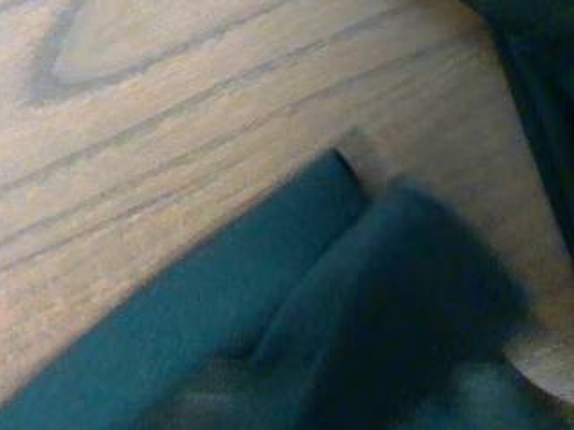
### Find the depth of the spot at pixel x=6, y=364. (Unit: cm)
21.9 centimetres

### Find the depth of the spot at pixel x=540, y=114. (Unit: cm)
13.9 centimetres

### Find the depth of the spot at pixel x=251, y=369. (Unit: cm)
17.2 centimetres

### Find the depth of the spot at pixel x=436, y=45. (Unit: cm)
16.4 centimetres

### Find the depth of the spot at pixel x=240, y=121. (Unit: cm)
19.0 centimetres

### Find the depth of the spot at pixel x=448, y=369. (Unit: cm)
15.2 centimetres

